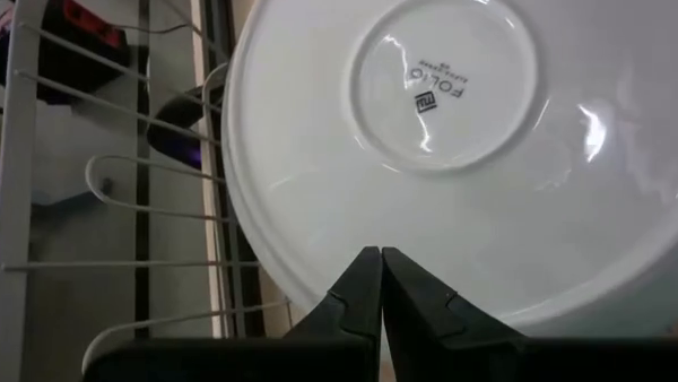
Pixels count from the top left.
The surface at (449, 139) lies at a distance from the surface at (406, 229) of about 4 centimeters.
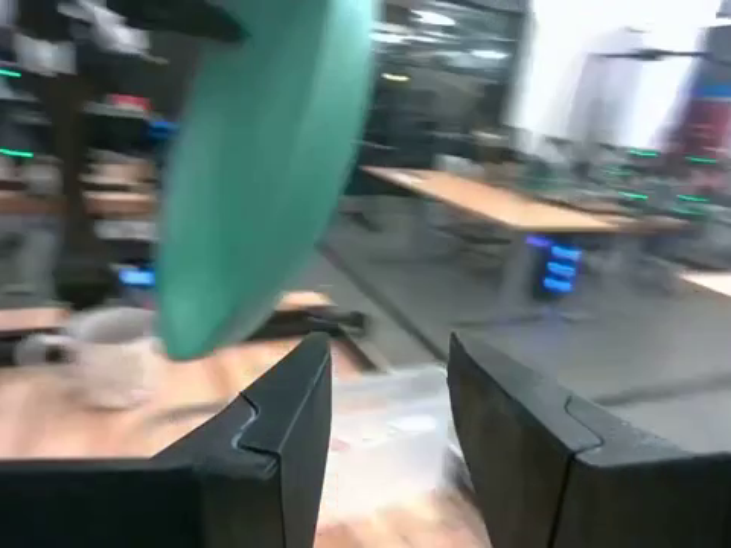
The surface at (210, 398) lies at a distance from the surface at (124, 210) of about 127 centimeters.
